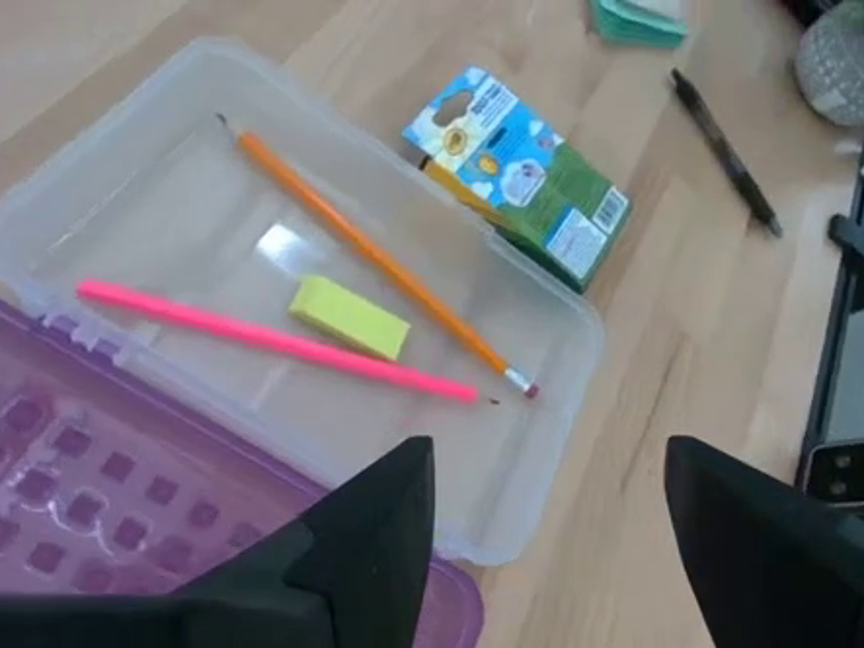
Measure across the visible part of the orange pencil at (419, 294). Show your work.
Actual size ≈ 18.9 cm
Edge pixels: (218, 116), (533, 396)
Apparent size = √((533 - 218)² + (396 - 116)²) = 421 px
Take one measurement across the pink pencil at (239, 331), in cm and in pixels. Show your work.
Actual size ≈ 15.9 cm
Edge pixels: (79, 286), (475, 398)
Apparent size = √((475 - 79)² + (398 - 286)²) = 412 px
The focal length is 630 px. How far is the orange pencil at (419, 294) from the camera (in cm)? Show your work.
Depth = focal length × actual size / apparent size = 630 × 18.9 / 421 = 28.3 cm
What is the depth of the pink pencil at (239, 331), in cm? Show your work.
Depth = focal length × actual size / apparent size = 630 × 15.9 / 412 = 24.3 cm
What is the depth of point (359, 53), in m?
0.327
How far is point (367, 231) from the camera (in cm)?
29.4
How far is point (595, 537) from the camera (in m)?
0.308
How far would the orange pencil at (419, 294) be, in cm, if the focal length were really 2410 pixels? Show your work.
Depth = focal length × actual size / apparent size = 2410 × 18.9 / 421 = 108.2 cm
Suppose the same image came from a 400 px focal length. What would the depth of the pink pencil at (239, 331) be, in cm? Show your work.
Depth = focal length × actual size / apparent size = 400 × 15.9 / 412 = 15.4 cm
